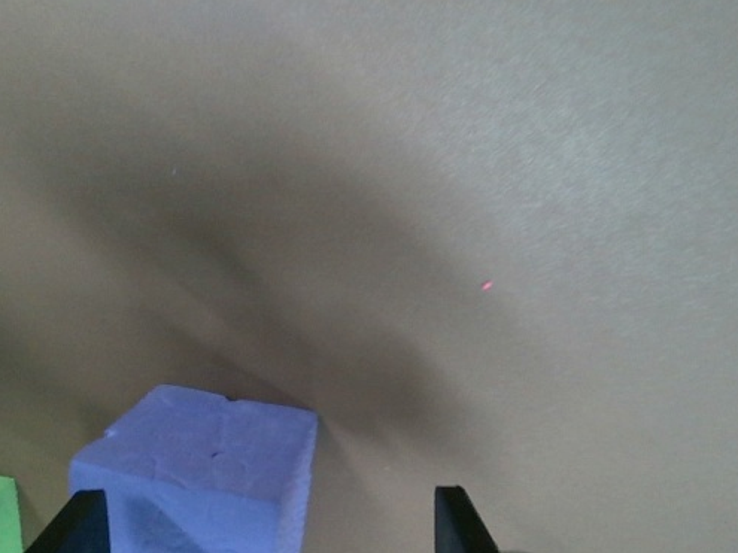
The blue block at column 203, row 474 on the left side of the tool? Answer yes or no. Yes
